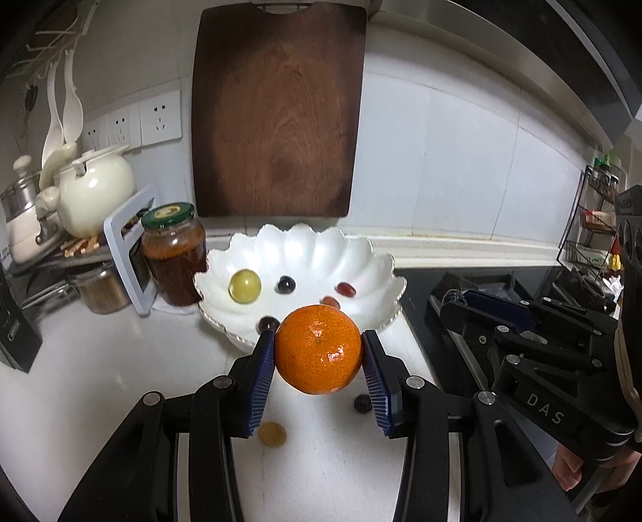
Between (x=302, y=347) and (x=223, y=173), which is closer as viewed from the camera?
(x=302, y=347)

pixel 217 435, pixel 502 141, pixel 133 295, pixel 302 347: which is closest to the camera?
pixel 217 435

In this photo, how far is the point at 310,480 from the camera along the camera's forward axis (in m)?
0.170

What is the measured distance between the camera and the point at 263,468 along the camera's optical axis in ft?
0.579

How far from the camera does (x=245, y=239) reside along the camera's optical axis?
0.406m

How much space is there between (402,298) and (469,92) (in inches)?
17.26

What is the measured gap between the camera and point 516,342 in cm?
8.7

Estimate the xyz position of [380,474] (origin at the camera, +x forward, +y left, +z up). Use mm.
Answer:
(173, -60, -195)

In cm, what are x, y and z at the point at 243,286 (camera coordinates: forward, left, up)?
(33.8, 10.5, -2.0)

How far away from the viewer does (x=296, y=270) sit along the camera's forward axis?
1.422ft

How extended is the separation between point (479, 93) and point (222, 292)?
0.612m

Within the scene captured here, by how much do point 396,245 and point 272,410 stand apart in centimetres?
39.5

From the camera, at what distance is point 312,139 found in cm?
34.7

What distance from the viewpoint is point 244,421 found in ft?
0.201

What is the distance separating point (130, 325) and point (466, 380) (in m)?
0.496

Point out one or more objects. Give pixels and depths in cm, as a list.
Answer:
- orange mandarin (319, 348): 10.3 cm
- scalloped white bowl (373, 261): 39.5 cm
- green lid (168, 215): 28.7 cm
- dark grape (362, 404): 23.3 cm
- yellow grape (272, 435): 20.6 cm
- dark wooden cutting board (277, 109): 31.4 cm

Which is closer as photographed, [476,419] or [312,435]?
[476,419]

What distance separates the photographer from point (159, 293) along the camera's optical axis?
363 mm
